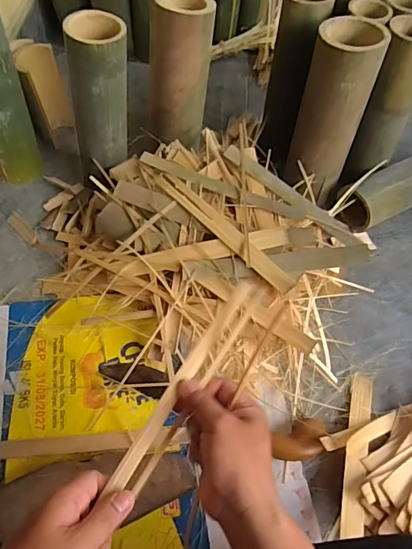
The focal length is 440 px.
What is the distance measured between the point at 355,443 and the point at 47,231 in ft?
1.98

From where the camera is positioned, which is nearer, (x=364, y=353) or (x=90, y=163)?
(x=364, y=353)

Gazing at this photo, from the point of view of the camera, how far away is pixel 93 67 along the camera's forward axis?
25.50 inches

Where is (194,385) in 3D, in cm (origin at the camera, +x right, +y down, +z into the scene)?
(-1.1, 10.6, 40.3)

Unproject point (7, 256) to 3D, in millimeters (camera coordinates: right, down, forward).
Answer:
(-337, -26, 746)

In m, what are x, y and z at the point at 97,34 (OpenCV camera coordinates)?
(-0.148, -0.320, 0.637)

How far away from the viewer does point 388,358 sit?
26.72 inches

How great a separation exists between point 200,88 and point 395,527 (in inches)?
27.65

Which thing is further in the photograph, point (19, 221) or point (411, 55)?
point (19, 221)

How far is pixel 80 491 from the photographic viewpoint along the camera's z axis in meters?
0.34

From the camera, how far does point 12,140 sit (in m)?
0.78

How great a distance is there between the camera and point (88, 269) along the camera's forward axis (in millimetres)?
701

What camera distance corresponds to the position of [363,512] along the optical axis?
1.667 feet

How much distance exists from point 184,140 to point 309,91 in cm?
22.4

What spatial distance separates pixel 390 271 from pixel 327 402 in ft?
0.94

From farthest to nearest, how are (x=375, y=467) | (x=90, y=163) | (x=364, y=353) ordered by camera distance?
(x=90, y=163), (x=364, y=353), (x=375, y=467)

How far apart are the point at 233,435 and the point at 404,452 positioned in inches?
13.64

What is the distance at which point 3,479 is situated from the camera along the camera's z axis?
53.7 cm

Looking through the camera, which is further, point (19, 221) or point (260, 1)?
point (260, 1)

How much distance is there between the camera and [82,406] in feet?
1.95

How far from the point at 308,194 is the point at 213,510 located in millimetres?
555

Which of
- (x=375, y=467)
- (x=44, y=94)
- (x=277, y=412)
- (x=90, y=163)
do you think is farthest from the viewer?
(x=44, y=94)

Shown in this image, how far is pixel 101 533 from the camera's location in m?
0.32
